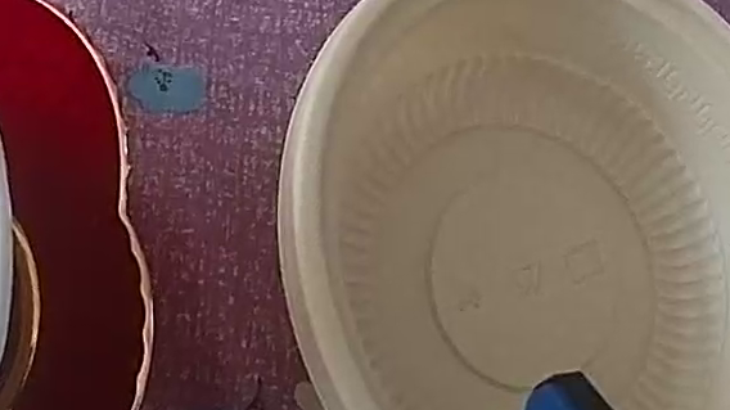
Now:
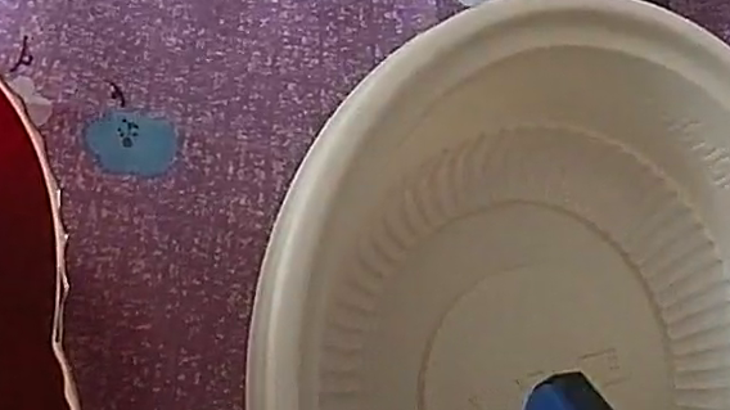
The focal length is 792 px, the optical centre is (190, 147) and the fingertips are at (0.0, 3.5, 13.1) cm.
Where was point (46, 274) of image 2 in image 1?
[115, 184]
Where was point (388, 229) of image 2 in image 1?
[385, 145]
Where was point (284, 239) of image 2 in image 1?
[295, 154]
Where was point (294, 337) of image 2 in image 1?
[312, 237]
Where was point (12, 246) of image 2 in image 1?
[79, 165]
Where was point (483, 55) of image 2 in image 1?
out of view
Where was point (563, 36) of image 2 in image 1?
out of view
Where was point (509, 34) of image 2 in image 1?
out of view
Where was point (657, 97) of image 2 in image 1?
[610, 25]
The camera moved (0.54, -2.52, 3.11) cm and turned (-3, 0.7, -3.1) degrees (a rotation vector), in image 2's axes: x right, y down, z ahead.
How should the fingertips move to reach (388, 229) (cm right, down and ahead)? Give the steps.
Match in image 1: (385, 145)
Lens distortion: small
With the camera's turn undone = (385, 145) rotated by (3, -0.7, 3.1) degrees = (376, 114)
Shift in y = 114 - 229 = -115 px
Pixels from centre = 114 - 147 = -33 px
Depth = (focal length * move down - pixels from centre * move ahead) / shift = (792 * (-2.52) - (-33) * 3.11) / (-115) = (-1995.84 - (-102.63)) / (-115) = -1893.21 / (-115) = 16.5 cm
Right of the camera = (x - centre x) * depth / focal length = (388 - 190) * 16.5 / 792 = 4.1 cm
Down from the camera = (y - centre y) * depth / focal length = (229 - 147) * 16.5 / 792 = 1.7 cm
From the fingertips = (right, down, depth) - fingertips = (4.1, 1.7, 16.5) - (0.0, 3.5, 13.1) = (4.1, -1.8, 3.4) cm
If I closed now, would that point be between the fingertips? no
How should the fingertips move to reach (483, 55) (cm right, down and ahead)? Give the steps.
Match in image 1: out of view, so can't triangulate
Estimated depth ≈ 13.5 cm
Right of the camera ≈ 5.3 cm
Down from the camera ≈ -1.6 cm
From the fingertips = (right, down, depth) - fingertips = (5.3, -1.6, 13.5) - (0.0, 3.5, 13.1) = (5.3, -5.1, 0.4) cm
If I closed now, would that point be between the fingertips? no
